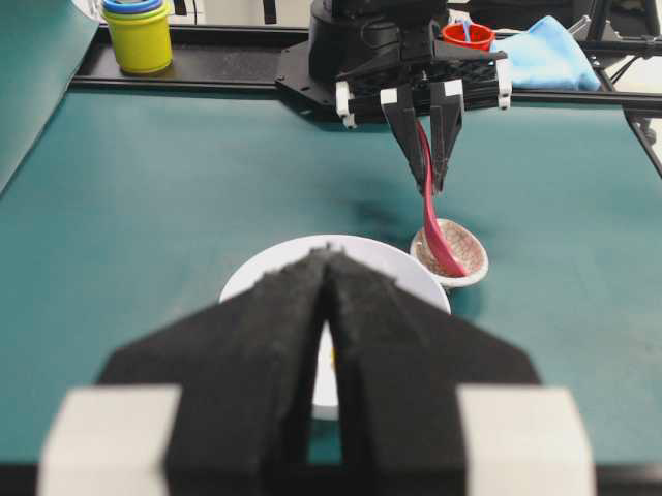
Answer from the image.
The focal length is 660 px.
Query: Depth ordering question: the point at (341, 61) in front of the bowl at (414, 274) relative to the camera?
Result: nope
Query: Depth ordering question: the red container at (465, 34) in front of the point at (25, 242) relative to the camera?
Result: nope
Query: Depth ordering question: the point at (587, 302) in front of the blue cloth at (548, 52) relative to the camera?
Result: yep
Query: Depth ordering question: the point at (190, 159) in front of the point at (92, 39) relative to the camera?
Result: yep
